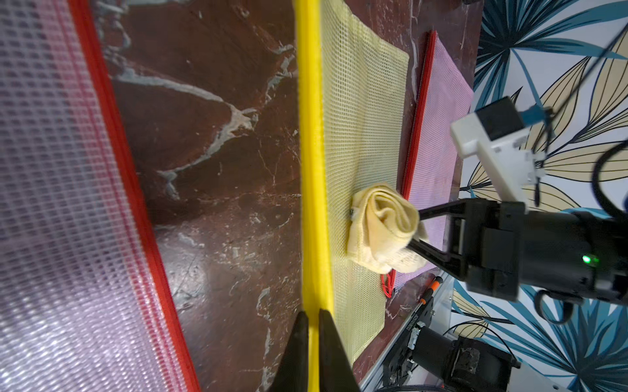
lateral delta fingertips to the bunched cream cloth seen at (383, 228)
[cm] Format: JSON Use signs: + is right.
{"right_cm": 6.1}

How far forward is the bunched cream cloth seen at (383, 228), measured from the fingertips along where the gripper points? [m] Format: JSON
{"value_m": 0.095}

